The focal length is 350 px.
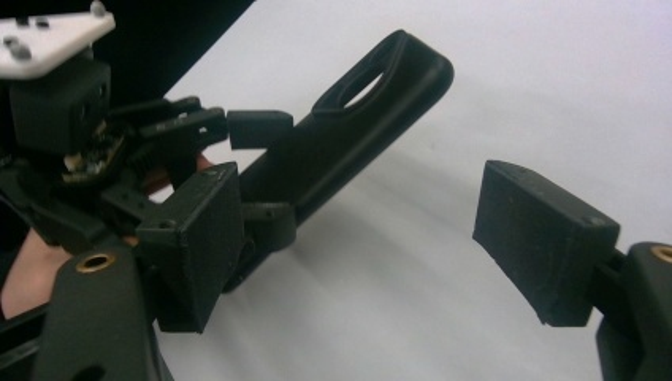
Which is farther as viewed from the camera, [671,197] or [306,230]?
[306,230]

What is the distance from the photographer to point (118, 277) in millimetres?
65

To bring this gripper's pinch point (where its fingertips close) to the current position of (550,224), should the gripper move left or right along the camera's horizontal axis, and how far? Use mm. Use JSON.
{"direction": "right", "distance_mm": 37}

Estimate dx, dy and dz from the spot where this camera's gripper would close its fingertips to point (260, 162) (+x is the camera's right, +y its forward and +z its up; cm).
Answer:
(-5.0, 7.8, 2.2)

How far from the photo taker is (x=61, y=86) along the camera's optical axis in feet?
0.465

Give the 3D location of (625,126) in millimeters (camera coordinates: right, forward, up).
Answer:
(169, 199, 37)

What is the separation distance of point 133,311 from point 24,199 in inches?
4.95

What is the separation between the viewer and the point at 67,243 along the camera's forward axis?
0.473 ft

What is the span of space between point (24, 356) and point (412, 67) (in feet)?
0.488

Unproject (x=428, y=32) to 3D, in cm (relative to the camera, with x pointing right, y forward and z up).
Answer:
(8.6, 31.7, 14.6)

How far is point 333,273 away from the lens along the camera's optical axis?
23.4 cm

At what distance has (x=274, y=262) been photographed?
260mm

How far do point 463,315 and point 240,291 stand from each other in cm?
16.1

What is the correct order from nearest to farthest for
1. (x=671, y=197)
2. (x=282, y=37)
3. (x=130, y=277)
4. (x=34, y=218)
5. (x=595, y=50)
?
1. (x=130, y=277)
2. (x=34, y=218)
3. (x=671, y=197)
4. (x=595, y=50)
5. (x=282, y=37)

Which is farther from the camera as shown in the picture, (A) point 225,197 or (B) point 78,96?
(B) point 78,96

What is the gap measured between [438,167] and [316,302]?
0.407 feet

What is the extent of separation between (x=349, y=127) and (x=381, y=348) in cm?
12.7

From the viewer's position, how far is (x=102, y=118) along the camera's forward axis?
0.551ft

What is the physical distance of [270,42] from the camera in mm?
441

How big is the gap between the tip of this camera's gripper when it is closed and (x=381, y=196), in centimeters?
13.9

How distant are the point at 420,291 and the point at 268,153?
0.119m

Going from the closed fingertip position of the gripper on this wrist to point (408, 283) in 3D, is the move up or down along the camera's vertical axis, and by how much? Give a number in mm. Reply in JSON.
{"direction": "down", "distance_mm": 50}

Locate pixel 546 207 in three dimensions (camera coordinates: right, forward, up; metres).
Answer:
(0.046, 0.075, -0.004)

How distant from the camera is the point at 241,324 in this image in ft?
0.806

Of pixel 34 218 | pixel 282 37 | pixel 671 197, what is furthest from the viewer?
pixel 282 37

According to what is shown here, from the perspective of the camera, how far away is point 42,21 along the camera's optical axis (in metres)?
0.143
